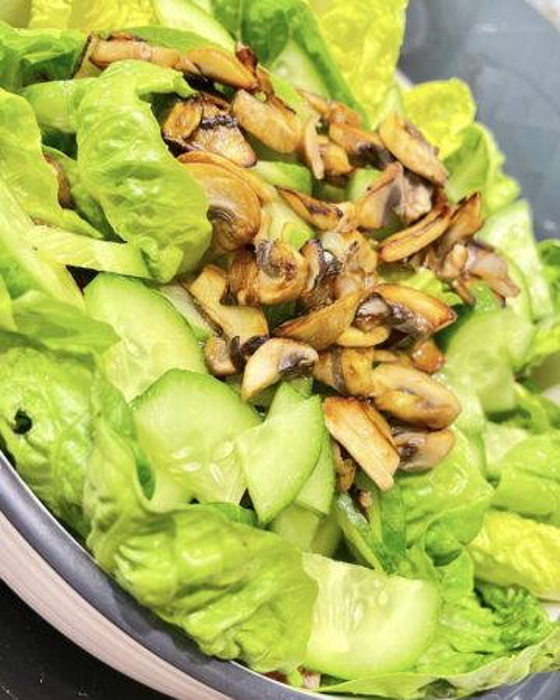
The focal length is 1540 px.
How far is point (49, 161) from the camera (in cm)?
47.5
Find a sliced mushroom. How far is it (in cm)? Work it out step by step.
Position in the image: (232, 168)
Edge pixels: (184, 153), (274, 193)
Apparent size = sqrt((274 - 184)^2 + (193 - 153)^2) = 98 px
Physical size ≈ 3.2 cm
Depth = focal length * physical size / apparent size = 1540 * 3.2 / 98 = 50.3 cm
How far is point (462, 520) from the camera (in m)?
0.51
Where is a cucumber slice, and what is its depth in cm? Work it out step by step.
Position in the image: (193, 437)
Edge pixels: (181, 371), (203, 501)
Apparent size = sqrt((203 - 181)^2 + (501 - 371)^2) = 132 px
Physical size ≈ 3.8 cm
Depth = focal length * physical size / apparent size = 1540 * 3.8 / 132 = 44.3 cm
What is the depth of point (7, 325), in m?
0.43
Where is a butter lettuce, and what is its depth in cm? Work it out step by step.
Position in the image: (207, 582)
Edge pixels: (89, 476), (304, 651)
Apparent size = sqrt((304 - 89)^2 + (651 - 476)^2) = 277 px
Physical size ≈ 7.5 cm
Depth = focal length * physical size / apparent size = 1540 * 7.5 / 277 = 41.7 cm
